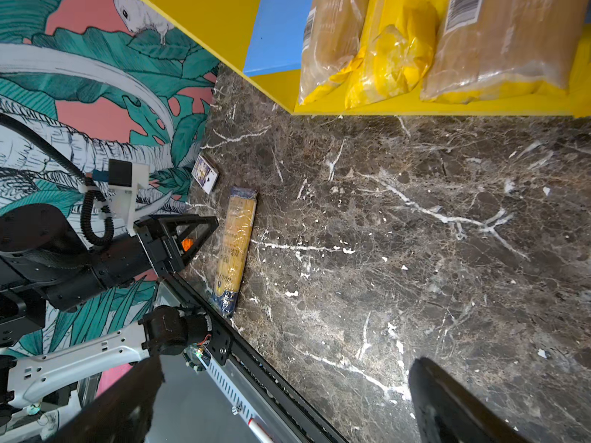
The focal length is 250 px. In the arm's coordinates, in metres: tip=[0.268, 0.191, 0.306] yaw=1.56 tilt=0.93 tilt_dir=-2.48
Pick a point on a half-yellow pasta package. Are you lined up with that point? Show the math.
Half-yellow pasta package: pixel (391, 63)
Where the gripper would land if it went straight down: (432, 312)
Gap right in the picture ≈ 0.023 m (measured parallel to the ground, though from here the point appears left of the landing spot)
Gap up in the picture ≈ 0.196 m
Picture right, in the arm's axes = (cos(yaw), sin(yaw)) = (cos(1.56), sin(1.56)) = (0.011, 1.000)
Picture up, in the arm's axes = (-sin(yaw), cos(yaw)) = (-1.000, 0.011)
Move = gap right · picture right + gap up · picture up = 0.023 · (0.011, 1.000) + 0.196 · (-1.000, 0.011) = (-0.196, 0.025) m
Goal = tip + move = (0.268, 0.191) + (-0.196, 0.025) = (0.072, 0.216) m
Length of the move = √((-0.196)² + 0.025²) = 0.198 m
Lined up (within 0.02 m)? 0.198 ≥ 0.02, so no
